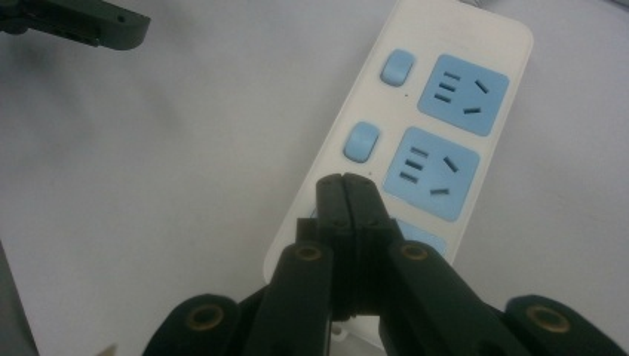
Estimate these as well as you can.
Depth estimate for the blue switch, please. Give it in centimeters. 14.3 centimeters
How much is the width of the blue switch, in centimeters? 1.2 centimeters
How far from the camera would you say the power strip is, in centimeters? 15.6 centimeters
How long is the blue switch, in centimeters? 1.8 centimeters
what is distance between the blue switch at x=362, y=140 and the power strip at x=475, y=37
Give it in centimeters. 7.8 centimeters
